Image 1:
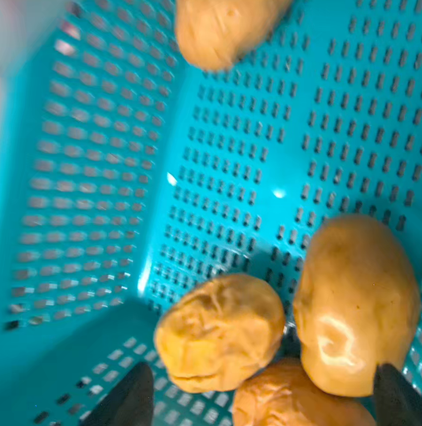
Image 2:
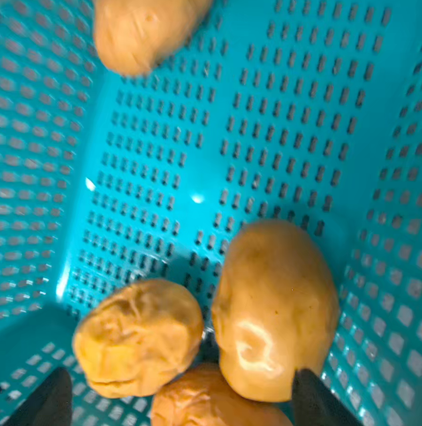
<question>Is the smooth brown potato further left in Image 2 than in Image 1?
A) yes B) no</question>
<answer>A</answer>
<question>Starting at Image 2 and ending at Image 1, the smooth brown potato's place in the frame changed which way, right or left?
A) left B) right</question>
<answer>B</answer>
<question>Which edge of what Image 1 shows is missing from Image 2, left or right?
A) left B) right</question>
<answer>A</answer>
